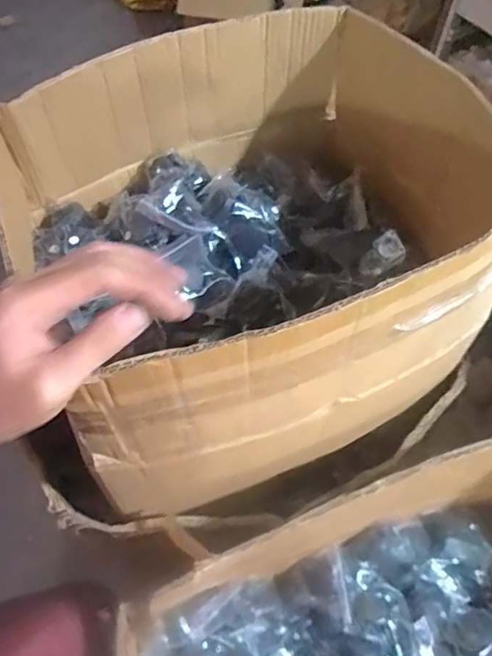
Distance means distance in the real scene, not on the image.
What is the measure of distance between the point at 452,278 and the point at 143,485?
0.34 metres

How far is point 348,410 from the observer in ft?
1.85

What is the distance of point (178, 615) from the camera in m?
0.72

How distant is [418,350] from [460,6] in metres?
1.20

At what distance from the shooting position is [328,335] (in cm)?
41.4

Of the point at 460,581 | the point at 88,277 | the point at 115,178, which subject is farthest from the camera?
the point at 460,581

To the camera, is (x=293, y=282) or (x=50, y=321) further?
(x=293, y=282)

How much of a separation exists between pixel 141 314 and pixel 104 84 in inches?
13.75

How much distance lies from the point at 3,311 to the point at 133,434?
197mm

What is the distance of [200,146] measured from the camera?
0.71 metres

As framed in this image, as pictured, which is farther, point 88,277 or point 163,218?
point 163,218

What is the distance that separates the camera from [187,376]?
396 millimetres

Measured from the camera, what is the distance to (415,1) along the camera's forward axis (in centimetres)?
207.2

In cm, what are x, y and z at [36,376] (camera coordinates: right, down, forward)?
(-10.7, 2.4, 28.6)

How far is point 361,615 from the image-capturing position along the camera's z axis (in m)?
0.75

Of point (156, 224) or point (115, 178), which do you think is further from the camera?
point (115, 178)

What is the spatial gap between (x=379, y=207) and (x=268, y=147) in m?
0.18

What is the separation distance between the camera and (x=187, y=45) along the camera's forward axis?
1.870ft

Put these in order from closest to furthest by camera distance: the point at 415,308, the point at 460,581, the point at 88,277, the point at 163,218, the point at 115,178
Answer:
the point at 88,277 < the point at 415,308 < the point at 163,218 < the point at 115,178 < the point at 460,581

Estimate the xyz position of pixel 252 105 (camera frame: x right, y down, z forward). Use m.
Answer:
(0.008, -0.288, 0.682)

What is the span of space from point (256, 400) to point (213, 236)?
0.822 ft

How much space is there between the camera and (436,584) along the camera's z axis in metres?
0.75

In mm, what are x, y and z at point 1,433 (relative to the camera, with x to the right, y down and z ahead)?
(-137, 57, 317)
